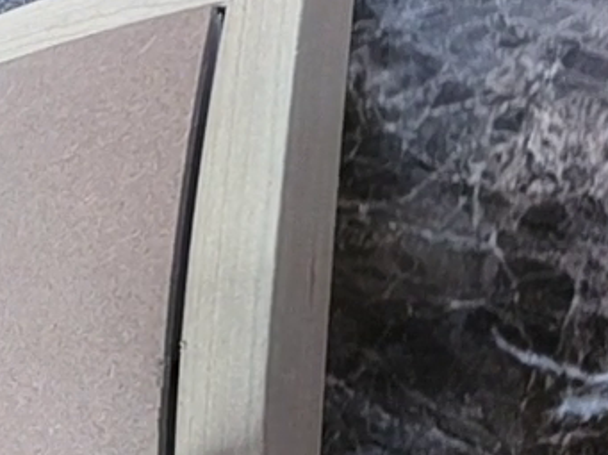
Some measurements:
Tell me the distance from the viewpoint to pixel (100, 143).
0.12 m
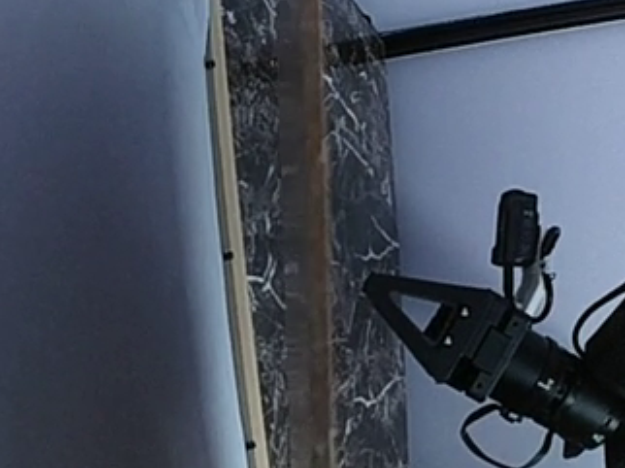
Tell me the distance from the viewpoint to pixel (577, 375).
0.43 m
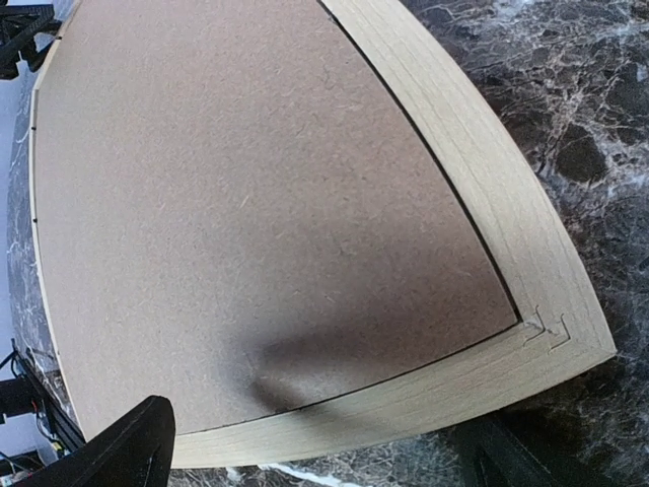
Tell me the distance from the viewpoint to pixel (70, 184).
0.23 m
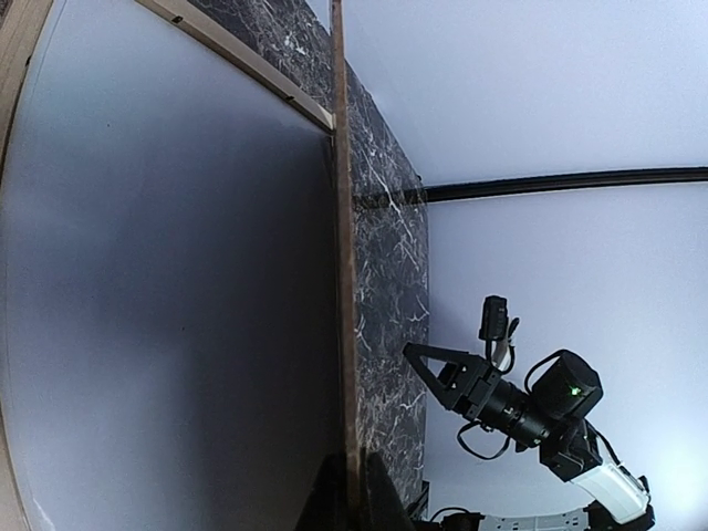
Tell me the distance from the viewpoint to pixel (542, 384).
0.38 m
